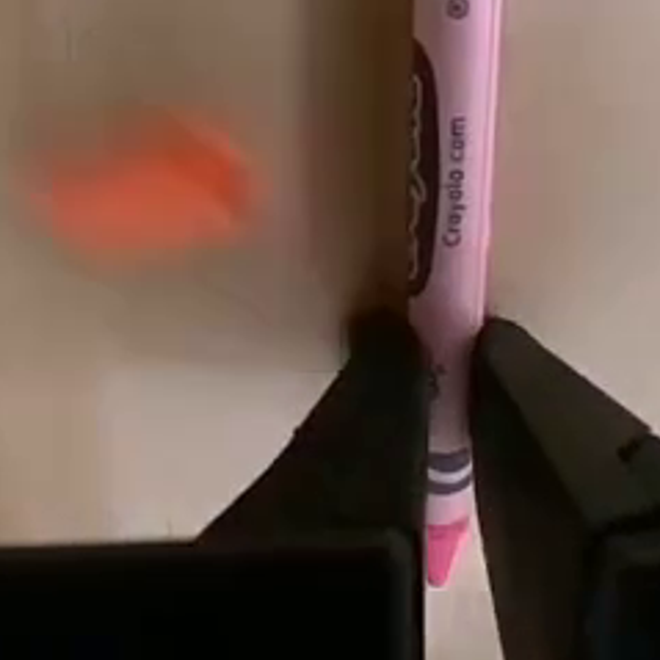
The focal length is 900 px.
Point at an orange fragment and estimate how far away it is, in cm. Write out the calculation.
Pixel: (142, 183)
Edges: (40, 209), (251, 163)
Apparent size = √((251 - 40)² + (209 - 163)²) = 216 px
Actual size ≈ 2.4 cm
Distance from the camera = focal length × actual size / apparent size = 900 × 2.4 / 216 = 10.0 cm
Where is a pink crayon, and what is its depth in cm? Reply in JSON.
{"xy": [451, 67], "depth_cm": 8.7}
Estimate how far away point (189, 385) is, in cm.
11.2
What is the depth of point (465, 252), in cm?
9.6
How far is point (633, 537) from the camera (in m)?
0.059
